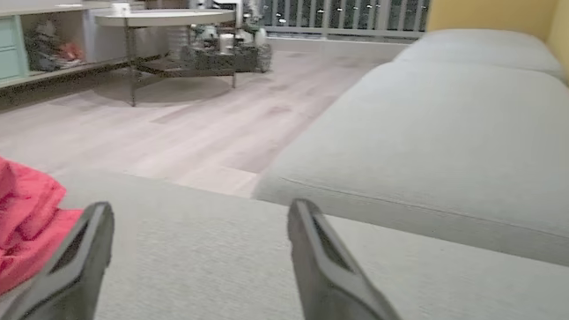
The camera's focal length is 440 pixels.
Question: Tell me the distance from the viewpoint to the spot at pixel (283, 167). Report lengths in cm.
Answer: The range from the camera to the spot at pixel (283, 167) is 72.3 cm.

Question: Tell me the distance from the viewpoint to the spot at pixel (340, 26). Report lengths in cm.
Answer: The range from the camera to the spot at pixel (340, 26) is 395.2 cm.

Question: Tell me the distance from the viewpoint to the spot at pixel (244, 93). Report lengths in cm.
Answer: The range from the camera to the spot at pixel (244, 93) is 258.4 cm.

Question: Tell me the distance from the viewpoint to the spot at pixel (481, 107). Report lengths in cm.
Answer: The range from the camera to the spot at pixel (481, 107) is 97.6 cm.

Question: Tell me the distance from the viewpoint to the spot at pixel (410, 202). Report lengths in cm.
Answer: The range from the camera to the spot at pixel (410, 202) is 63.0 cm.

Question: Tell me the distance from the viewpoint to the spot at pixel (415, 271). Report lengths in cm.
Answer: The range from the camera to the spot at pixel (415, 271) is 40.8 cm.

